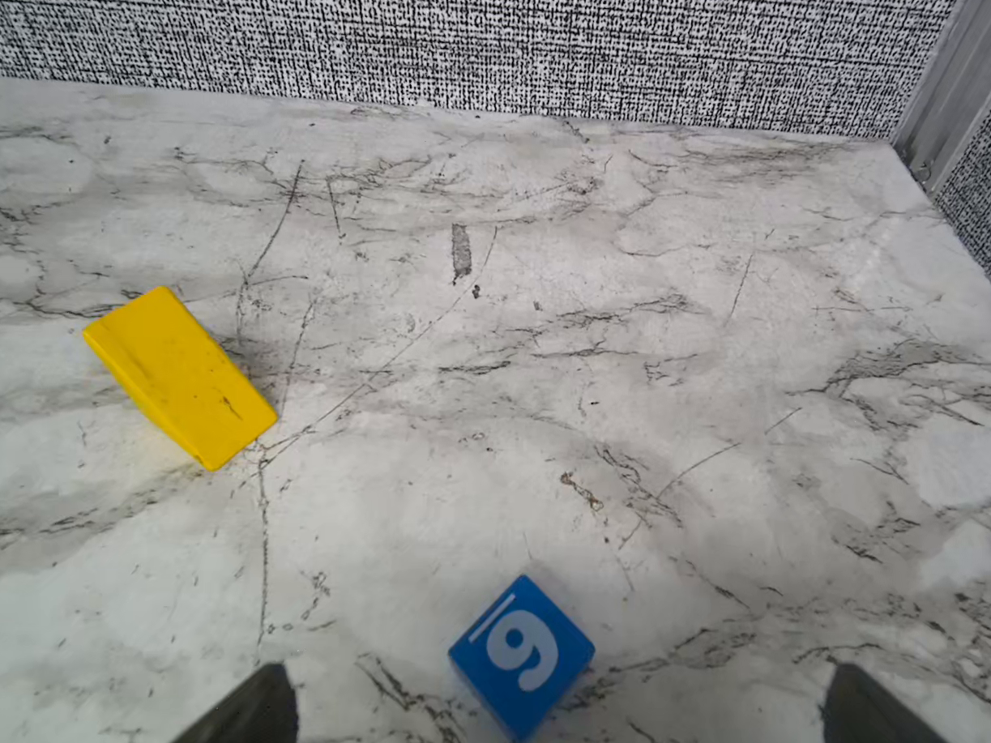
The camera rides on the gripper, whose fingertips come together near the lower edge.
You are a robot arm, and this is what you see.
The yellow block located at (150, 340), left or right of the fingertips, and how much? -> left 13.8 cm
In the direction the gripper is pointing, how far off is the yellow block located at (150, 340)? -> 11.3 cm
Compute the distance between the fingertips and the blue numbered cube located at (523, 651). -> 6.0 cm
